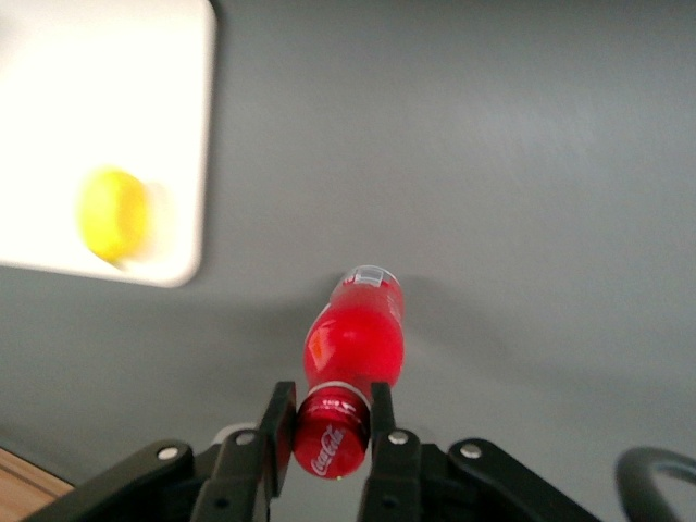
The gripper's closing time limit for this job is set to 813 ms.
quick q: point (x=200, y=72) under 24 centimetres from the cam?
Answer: No.
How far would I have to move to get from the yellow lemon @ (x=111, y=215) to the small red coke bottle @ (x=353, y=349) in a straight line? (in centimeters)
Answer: 26.3
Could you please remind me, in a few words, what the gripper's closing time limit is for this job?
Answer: It is 813 ms.
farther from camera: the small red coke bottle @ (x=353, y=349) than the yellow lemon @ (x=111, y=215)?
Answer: No.
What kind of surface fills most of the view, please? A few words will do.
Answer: A plain grey surface
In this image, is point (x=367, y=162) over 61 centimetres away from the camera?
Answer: No.
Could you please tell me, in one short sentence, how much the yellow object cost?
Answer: I'm afraid I can't tell its price from the photo.
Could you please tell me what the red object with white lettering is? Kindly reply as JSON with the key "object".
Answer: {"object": "bottle"}
